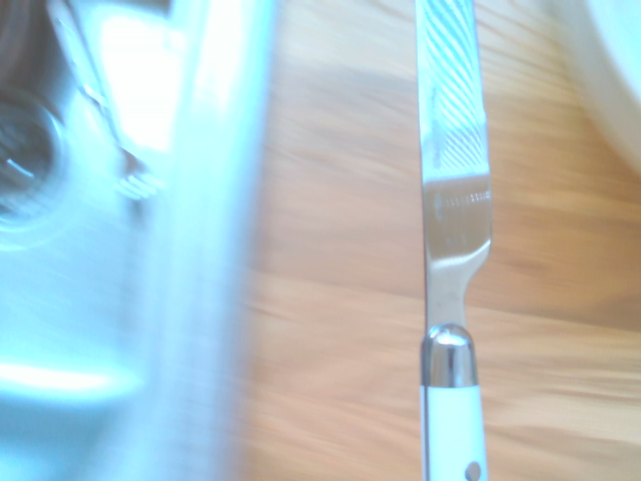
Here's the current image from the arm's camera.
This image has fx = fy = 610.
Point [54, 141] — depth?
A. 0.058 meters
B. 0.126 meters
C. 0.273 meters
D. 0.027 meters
C
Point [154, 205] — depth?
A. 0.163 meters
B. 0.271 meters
B
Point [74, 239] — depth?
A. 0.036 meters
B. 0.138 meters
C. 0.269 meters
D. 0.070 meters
C
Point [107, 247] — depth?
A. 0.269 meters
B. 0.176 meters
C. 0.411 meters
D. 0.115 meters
A
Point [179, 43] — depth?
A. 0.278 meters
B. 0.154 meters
A
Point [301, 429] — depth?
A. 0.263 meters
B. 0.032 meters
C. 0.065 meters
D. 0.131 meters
A
